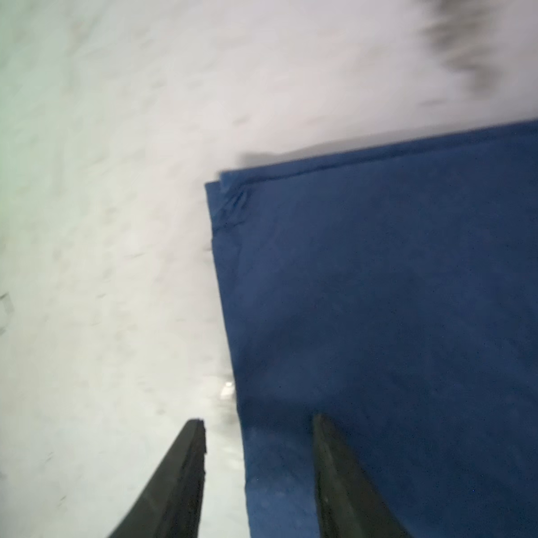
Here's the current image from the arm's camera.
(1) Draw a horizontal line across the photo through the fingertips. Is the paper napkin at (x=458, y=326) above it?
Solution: yes
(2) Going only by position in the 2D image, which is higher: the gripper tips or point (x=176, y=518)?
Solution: the gripper tips
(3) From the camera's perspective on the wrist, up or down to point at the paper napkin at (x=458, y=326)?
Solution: up
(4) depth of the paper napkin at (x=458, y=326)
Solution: 76 millimetres
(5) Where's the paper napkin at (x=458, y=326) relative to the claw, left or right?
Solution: right
